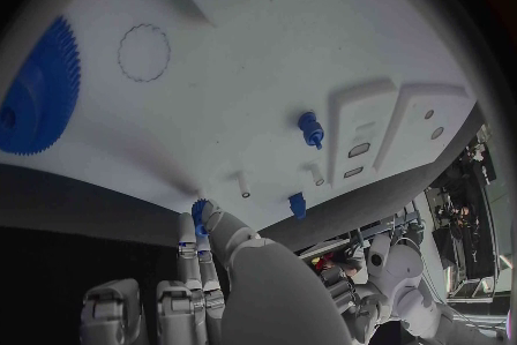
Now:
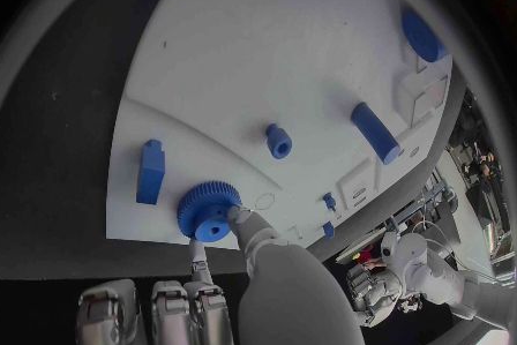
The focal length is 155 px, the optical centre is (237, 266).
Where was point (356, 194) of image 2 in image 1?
[354, 149]
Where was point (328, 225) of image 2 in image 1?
[298, 197]
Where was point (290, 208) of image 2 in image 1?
[222, 108]
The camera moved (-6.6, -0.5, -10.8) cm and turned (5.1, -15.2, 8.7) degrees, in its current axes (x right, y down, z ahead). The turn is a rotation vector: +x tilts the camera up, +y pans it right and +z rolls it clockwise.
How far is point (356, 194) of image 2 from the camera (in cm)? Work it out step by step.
Match in image 1: (354, 149)
Lens distortion: too large to triangulate
Depth ~ 18.6 cm
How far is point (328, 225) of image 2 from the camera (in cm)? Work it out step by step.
Match in image 1: (298, 197)
Lens distortion: too large to triangulate
Depth ~ 26.6 cm
